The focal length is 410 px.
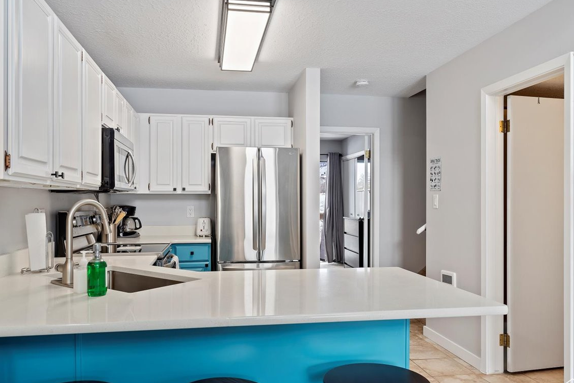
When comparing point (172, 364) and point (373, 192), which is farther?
point (373, 192)

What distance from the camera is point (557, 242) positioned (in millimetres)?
3101

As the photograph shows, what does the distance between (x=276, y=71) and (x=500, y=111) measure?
6.16 ft

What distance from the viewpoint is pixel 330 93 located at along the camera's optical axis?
4.60 meters

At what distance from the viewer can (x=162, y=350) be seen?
1.48 metres

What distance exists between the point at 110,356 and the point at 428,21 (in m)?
2.64

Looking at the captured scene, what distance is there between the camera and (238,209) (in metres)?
3.75

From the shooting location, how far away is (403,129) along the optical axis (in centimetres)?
484

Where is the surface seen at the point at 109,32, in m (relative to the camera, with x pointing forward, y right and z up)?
(2.87, -1.24, 1.11)

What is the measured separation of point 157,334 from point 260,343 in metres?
0.38

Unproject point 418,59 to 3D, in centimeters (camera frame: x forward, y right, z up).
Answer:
(348, 110, 110)

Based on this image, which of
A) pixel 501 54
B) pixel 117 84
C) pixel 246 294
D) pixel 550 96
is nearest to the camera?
pixel 246 294

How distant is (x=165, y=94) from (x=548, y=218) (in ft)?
12.2

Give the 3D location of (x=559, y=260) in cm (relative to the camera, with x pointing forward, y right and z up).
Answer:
(310, 203, -51)

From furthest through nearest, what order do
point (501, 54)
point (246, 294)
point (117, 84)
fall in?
point (117, 84) > point (501, 54) > point (246, 294)

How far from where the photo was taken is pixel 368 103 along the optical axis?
15.6 feet

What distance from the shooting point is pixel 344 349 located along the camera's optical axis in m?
1.61

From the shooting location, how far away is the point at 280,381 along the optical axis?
5.13 ft

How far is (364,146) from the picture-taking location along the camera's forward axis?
6.56 meters

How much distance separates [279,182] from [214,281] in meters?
2.06

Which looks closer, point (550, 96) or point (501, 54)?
point (501, 54)

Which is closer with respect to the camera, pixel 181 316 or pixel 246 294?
pixel 181 316

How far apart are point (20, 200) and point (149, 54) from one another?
160cm
